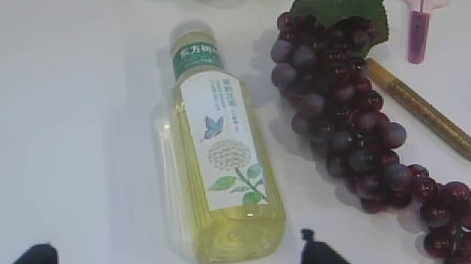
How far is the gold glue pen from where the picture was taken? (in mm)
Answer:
466 millimeters
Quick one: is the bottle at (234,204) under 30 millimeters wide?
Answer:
No
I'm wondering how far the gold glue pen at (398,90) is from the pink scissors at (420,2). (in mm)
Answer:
144 millimeters
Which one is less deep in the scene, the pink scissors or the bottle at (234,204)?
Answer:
The bottle
